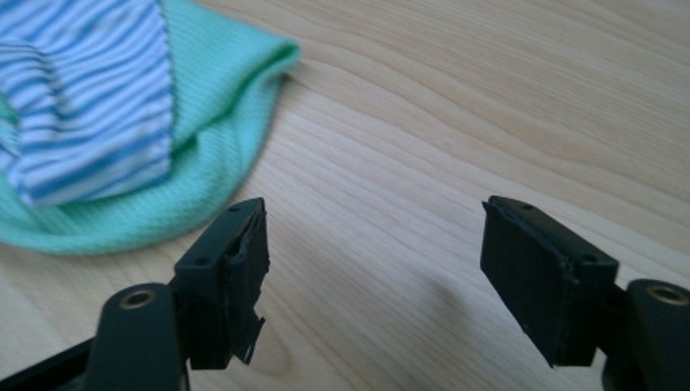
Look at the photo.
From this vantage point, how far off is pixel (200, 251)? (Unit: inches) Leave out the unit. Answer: 2.7
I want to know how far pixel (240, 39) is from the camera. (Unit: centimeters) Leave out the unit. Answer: 15.5
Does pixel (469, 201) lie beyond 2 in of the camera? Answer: Yes
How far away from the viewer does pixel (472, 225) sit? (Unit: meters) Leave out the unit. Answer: 0.133
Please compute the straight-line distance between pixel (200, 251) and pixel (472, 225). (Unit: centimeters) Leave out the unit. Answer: 10.0
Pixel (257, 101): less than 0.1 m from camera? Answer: No
